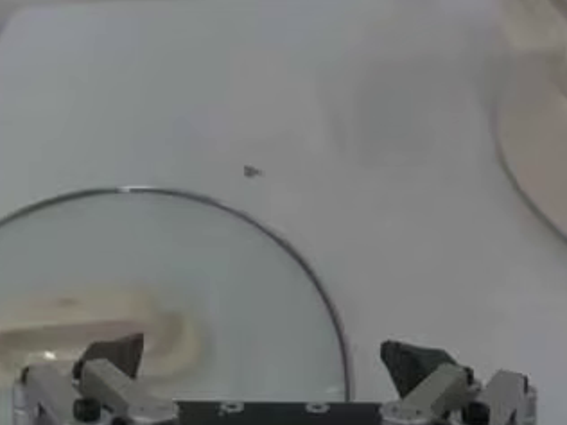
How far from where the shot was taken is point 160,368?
305 millimetres

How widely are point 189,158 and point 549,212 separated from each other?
258mm

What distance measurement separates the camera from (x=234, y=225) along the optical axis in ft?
1.32

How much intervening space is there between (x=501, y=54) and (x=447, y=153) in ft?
0.51

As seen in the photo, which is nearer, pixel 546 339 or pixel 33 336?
pixel 33 336

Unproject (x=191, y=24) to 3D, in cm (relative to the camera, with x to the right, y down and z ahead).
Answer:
(-9.5, -19.2, 59.4)

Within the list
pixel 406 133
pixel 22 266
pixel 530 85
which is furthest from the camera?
pixel 406 133

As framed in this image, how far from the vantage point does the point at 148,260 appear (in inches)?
14.95

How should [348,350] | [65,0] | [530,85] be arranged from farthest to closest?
[65,0]
[530,85]
[348,350]

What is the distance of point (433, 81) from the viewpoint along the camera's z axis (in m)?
0.53

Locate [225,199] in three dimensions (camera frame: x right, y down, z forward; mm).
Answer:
(-43, -9, 428)

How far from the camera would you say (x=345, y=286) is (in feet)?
1.25

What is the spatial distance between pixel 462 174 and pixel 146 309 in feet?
0.89

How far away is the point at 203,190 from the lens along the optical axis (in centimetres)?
43.3

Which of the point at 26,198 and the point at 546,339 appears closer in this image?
the point at 546,339

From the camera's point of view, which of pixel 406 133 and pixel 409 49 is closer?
pixel 406 133

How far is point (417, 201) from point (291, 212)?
0.296ft

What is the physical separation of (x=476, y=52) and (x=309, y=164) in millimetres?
220

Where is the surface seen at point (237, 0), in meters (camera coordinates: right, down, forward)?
(-0.050, -0.226, 0.626)

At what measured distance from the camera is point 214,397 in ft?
1.04

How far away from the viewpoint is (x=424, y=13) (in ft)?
2.00

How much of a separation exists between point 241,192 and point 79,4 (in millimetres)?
337

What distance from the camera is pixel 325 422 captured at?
15.6cm
